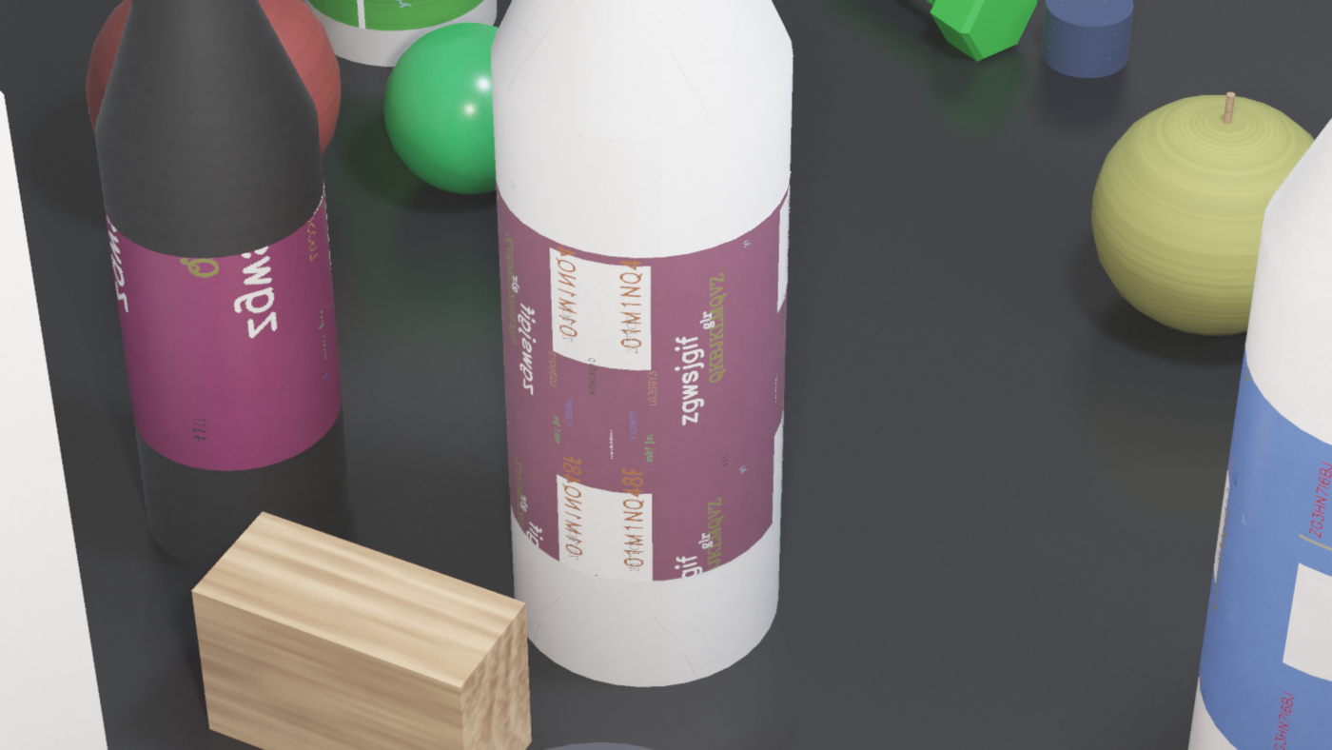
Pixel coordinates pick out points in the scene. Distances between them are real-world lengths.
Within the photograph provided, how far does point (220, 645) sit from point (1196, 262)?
321 mm

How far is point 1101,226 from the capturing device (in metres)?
1.006

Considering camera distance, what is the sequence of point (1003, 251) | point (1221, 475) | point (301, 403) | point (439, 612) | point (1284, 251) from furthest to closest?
point (1003, 251), point (1221, 475), point (301, 403), point (439, 612), point (1284, 251)

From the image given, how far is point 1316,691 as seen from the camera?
2.619ft

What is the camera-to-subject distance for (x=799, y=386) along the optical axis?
1.006m

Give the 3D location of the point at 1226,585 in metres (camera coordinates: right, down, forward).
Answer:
(0.140, 0.053, 0.811)

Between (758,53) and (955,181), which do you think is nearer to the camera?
(758,53)

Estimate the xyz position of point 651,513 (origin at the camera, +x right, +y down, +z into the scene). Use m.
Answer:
(-0.004, 0.037, 0.863)

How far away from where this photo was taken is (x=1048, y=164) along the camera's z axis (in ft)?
3.600

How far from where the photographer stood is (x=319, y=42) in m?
1.051

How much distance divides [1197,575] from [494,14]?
0.364 metres

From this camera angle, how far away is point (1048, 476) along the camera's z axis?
0.973 m

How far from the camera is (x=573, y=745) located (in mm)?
733

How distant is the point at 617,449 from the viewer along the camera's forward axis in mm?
849

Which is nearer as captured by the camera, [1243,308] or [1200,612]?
[1200,612]

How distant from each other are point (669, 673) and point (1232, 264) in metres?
0.221

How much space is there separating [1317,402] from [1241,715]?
108mm
